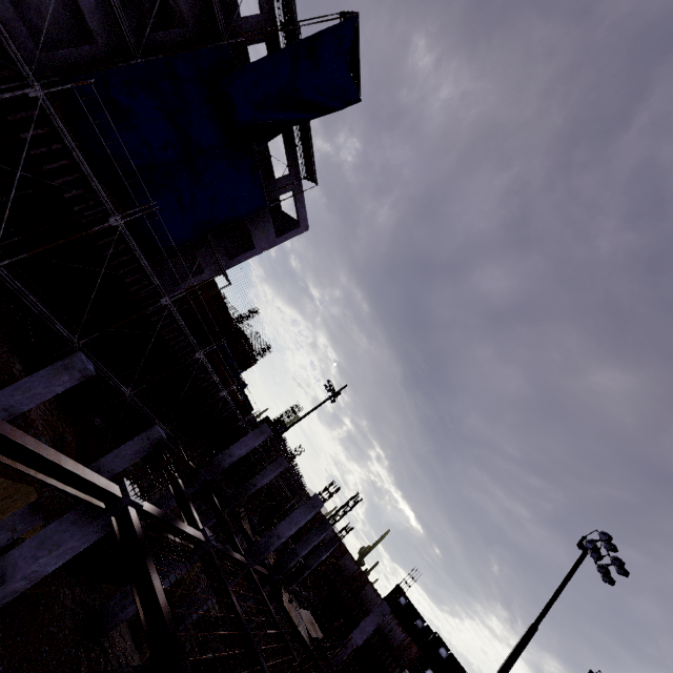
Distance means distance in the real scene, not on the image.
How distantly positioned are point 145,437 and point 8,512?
14.8ft

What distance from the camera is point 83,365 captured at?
33.6 feet

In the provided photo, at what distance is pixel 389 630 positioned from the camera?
37.2 metres

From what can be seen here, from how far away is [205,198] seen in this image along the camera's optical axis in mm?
18641

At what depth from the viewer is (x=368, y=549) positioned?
52.1 metres

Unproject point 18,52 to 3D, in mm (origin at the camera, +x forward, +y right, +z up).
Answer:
(8898, -8412, 7522)

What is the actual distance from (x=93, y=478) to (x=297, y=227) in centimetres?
2237

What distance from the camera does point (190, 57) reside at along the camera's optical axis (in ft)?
48.6

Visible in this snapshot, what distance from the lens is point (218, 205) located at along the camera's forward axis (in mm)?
19328

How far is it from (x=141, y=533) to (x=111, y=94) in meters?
16.6

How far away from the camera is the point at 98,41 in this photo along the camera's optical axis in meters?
14.1

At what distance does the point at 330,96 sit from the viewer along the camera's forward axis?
1952 centimetres

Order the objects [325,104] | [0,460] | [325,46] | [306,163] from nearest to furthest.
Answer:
[0,460], [325,46], [325,104], [306,163]

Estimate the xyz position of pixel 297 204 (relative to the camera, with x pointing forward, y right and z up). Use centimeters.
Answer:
(2467, -289, 968)

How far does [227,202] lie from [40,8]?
10.8 meters

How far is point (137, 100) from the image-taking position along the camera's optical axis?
47.6 ft

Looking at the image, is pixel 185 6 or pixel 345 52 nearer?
pixel 185 6

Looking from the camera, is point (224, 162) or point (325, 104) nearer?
point (224, 162)

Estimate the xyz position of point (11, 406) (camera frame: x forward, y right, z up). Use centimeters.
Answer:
(959, -927, -199)

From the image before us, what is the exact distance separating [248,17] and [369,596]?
171ft

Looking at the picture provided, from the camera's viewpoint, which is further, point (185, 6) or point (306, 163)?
point (306, 163)

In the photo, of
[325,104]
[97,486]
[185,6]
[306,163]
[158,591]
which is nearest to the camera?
[158,591]

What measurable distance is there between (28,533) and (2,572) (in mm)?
4206
